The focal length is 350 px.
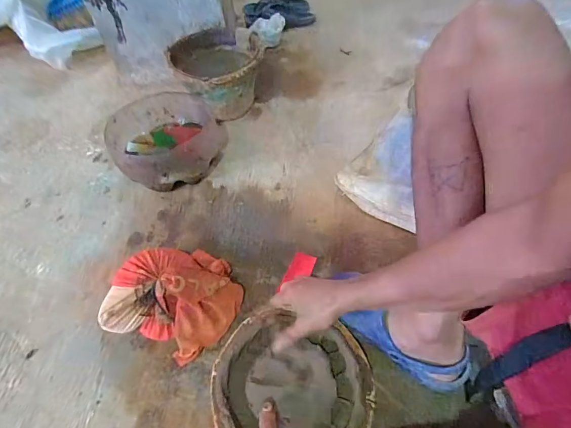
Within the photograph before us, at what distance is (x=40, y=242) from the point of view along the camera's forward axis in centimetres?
76.0

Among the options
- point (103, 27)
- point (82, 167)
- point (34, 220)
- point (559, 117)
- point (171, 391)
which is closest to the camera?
point (559, 117)

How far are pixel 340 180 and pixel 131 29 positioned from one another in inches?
30.00

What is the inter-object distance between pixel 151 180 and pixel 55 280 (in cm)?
27.7

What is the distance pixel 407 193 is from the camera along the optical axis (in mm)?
749

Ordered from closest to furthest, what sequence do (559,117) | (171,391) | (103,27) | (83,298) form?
(559,117), (171,391), (83,298), (103,27)

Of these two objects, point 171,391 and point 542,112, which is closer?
point 542,112

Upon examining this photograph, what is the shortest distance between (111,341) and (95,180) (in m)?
0.423

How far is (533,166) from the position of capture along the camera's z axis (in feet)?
1.174

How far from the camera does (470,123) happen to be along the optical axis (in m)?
0.378

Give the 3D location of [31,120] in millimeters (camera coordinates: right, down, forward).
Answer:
(-766, -281, 1051)

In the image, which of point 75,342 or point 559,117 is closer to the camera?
point 559,117

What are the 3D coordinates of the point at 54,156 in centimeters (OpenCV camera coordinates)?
(-62.0, -15.5, 93.9)

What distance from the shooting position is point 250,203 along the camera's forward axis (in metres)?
0.794

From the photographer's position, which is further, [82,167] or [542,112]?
[82,167]

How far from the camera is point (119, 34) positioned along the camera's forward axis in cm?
101.8

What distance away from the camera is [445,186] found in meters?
0.407

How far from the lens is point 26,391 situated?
1.866ft

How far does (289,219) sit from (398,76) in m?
0.617

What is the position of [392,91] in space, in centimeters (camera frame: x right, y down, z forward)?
(30.1, -34.5, 98.6)

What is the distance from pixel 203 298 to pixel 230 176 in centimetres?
34.7

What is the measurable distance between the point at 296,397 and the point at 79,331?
40.8cm

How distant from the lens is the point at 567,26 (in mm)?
1207
